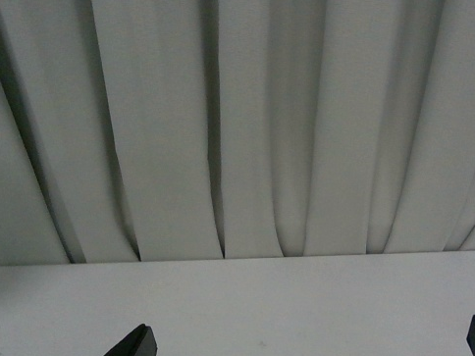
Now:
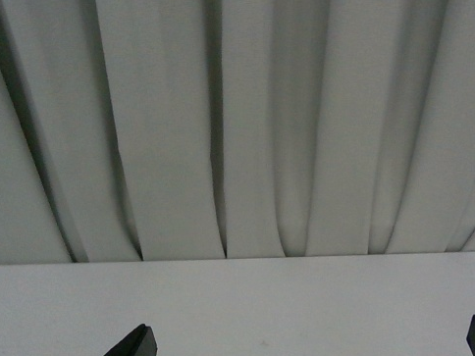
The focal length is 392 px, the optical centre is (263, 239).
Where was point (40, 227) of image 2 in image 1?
[38, 228]
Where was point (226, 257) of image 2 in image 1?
[224, 257]
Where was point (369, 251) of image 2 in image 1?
[367, 251]
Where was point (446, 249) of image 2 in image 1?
[444, 248]
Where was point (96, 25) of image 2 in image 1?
[92, 26]
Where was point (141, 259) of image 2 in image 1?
[139, 260]
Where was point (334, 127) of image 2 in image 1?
[331, 127]
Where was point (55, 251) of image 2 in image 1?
[53, 252]
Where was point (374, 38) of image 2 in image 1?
[371, 37]
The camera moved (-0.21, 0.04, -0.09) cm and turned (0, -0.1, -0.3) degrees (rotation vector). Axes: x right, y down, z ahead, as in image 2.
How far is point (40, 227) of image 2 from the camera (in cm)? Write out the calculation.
In image 1: (38, 228)
Lens distortion: small
Without the rotation = (38, 228) rotated by (0, 0.1, 0.3) degrees = (39, 227)
Shift in x = 39 − 40 = -1 px, too small to triangulate
Estimated depth ≈ 54.5 cm
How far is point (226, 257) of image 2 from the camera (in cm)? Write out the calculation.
In image 1: (224, 257)
Lens distortion: small
Without the rotation = (224, 257) rotated by (0, 0.1, 0.3) degrees = (225, 257)
Shift in x = 225 − 226 = -1 px, too small to triangulate
Estimated depth ≈ 59.8 cm
